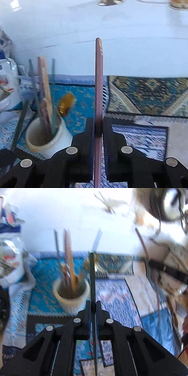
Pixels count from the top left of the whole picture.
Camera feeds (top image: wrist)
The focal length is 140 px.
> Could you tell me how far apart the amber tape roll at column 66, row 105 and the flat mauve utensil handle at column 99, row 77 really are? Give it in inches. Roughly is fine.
about 6 in
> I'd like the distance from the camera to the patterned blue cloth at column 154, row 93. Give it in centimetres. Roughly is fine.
about 35 cm
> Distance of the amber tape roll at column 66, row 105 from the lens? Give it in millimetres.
about 252 mm
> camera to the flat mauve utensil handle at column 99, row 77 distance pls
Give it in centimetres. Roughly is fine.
about 13 cm
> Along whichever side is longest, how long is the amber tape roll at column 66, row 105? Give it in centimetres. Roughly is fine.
about 5 cm
